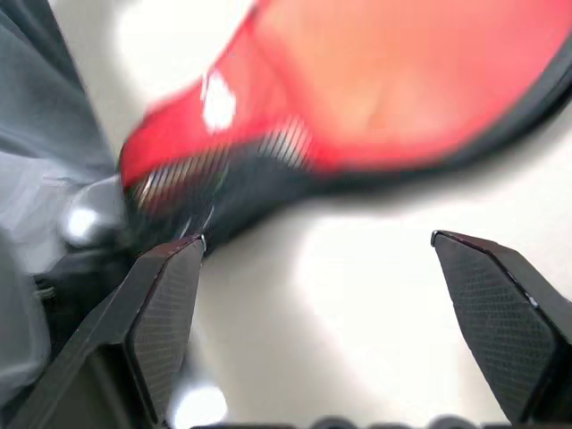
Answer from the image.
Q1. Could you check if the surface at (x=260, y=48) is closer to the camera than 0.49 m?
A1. Yes.

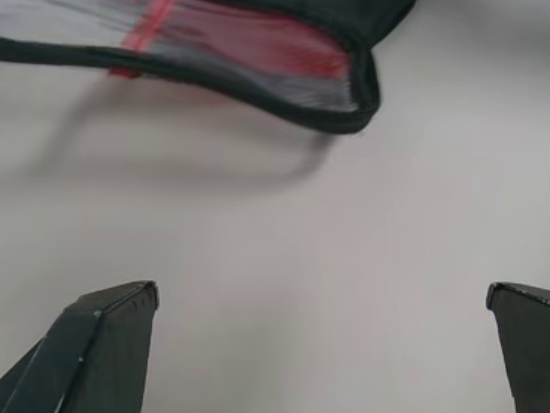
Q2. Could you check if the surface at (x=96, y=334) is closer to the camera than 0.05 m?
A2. No.

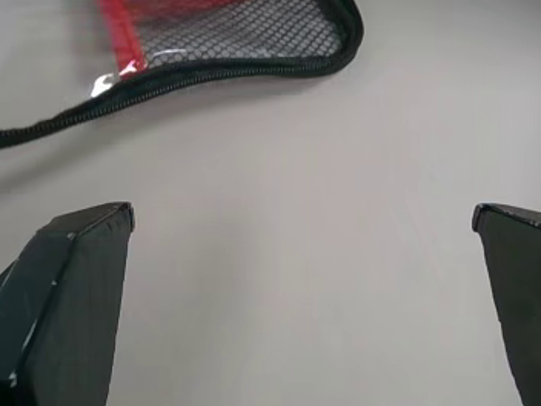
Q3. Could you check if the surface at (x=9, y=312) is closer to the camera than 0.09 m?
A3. Yes.

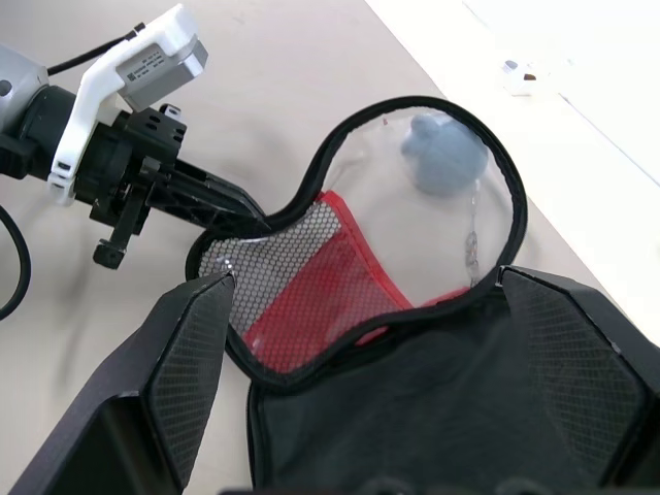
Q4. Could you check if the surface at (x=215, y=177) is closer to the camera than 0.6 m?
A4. Yes.

